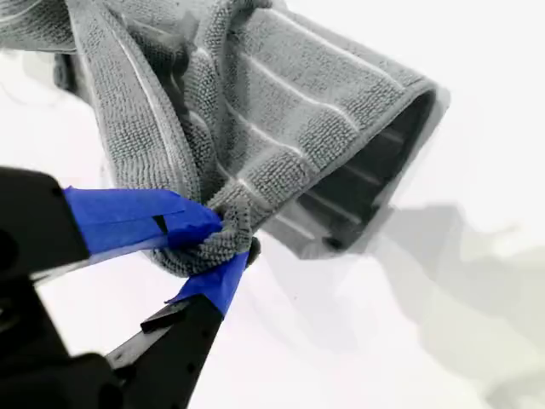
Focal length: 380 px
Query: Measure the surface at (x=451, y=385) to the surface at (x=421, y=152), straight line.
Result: 11.5 centimetres
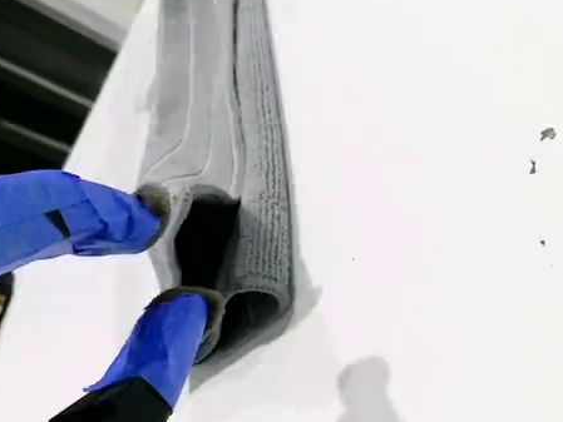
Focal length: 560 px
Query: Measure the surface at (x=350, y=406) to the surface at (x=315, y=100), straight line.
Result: 13.2 centimetres
